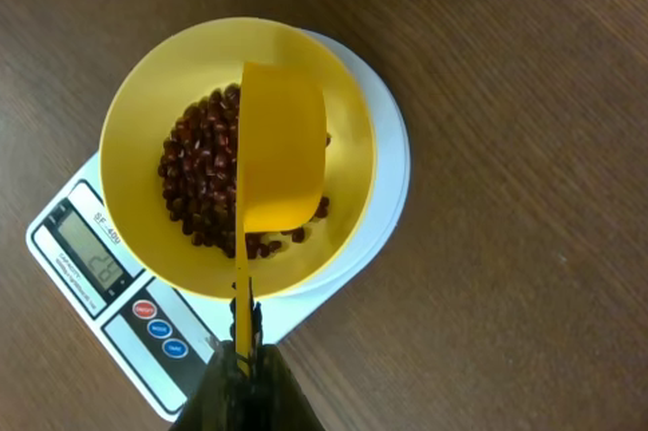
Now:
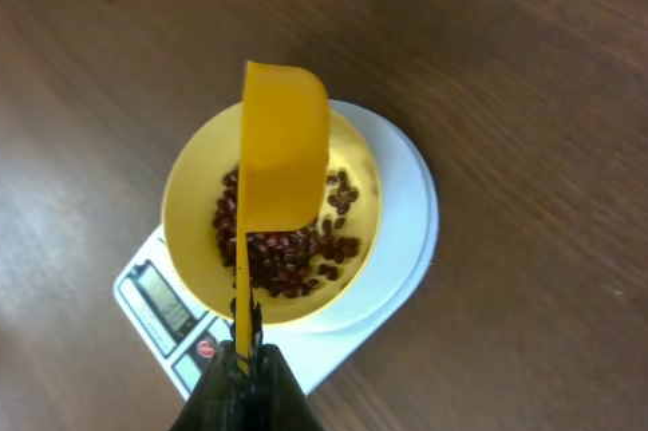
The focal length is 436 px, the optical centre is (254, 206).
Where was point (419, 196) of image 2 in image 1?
[398, 153]
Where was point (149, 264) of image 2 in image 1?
[71, 209]
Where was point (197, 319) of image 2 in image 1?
[132, 276]
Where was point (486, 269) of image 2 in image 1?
[447, 231]
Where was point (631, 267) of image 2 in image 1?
[578, 234]
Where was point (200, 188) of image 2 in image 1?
[144, 125]
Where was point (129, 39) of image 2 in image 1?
out of view
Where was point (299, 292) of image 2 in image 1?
[257, 253]
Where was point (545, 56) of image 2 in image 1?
[530, 8]
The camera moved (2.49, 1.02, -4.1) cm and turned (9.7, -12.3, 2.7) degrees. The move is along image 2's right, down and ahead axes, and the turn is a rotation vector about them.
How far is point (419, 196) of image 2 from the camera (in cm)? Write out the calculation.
In image 1: (398, 153)
Lens distortion: small
Without the rotation = (398, 153) rotated by (-9.7, 12.3, -2.7) degrees = (509, 216)
Disparity in x = 509 - 419 = 90 px
Pixels from centre = 509 - 254 = 255 px
Depth = (focal length × move right - pixels from centre × move ahead) / disparity = (436 × 2.49 - 255 × (-4.1)) / 90 = (1085.64 - (-1045.5)) / 90 = 2131.14 / 90 = 23.7 cm
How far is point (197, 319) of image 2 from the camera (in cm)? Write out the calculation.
In image 1: (132, 276)
Lens distortion: small
Without the rotation = (132, 276) rotated by (-9.7, 12.3, -2.7) degrees = (231, 354)
Disparity in y = 354 - 319 = 35 px
Pixels from centre = 354 - 206 = 148 px
Depth = (focal length × move down - pixels from centre × move ahead) / disparity = (436 × 1.02 - 148 × (-4.1)) / 35 = (444.72 - (-606.8)) / 35 = 1051.52 / 35 = 30.0 cm
